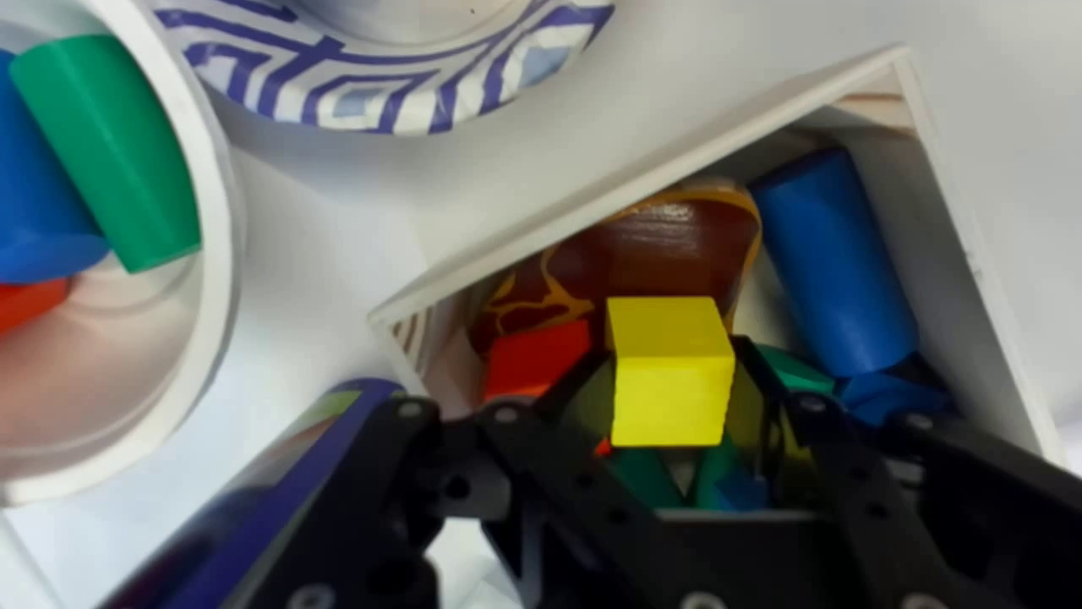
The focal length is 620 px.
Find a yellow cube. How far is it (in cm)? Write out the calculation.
Location: (672, 372)
Endpoints: (671, 297), (672, 447)
Span in pixels = √((672 − 671)² + (447 − 297)²) = 150 px
True span ≈ 4.0 cm
Depth = focal length × true span ÷ span in pixels = 620 × 4.0 ÷ 150 = 16.5 cm
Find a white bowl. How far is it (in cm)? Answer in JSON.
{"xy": [221, 255], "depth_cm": 14.7}
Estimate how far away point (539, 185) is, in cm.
20.0
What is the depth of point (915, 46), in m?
0.183
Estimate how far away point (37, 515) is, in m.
0.243
